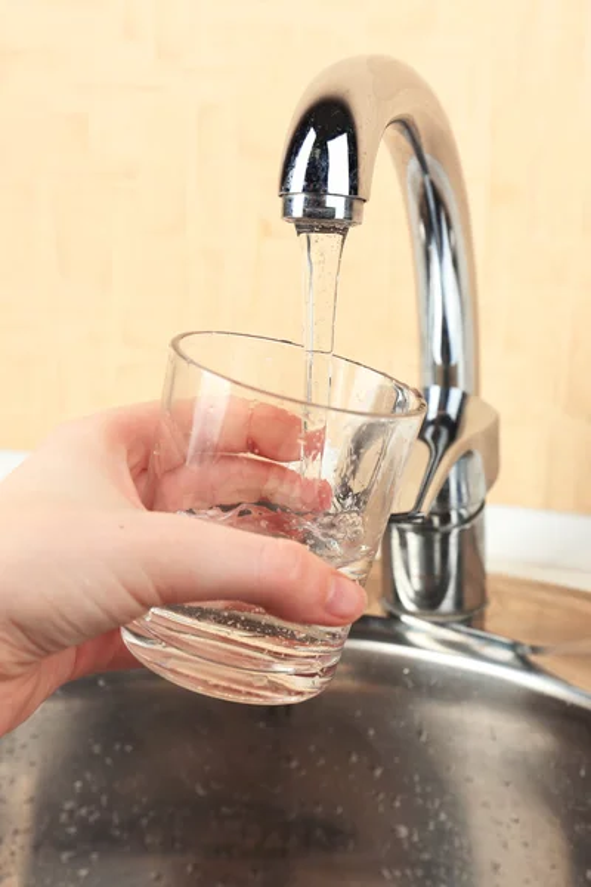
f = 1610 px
Of the faucet located at (443, 309) and the glass base located at (237, 652), the one nearer the lens is the glass base.
In this image, the depth of the glass rim located at (297, 401) is roughly 454 mm.
Regardless of how they appear in the image, the bigger of the clear glass located at (271, 493) and the glass rim located at (297, 401) is the clear glass.
The clear glass located at (271, 493) measures 72 mm across.
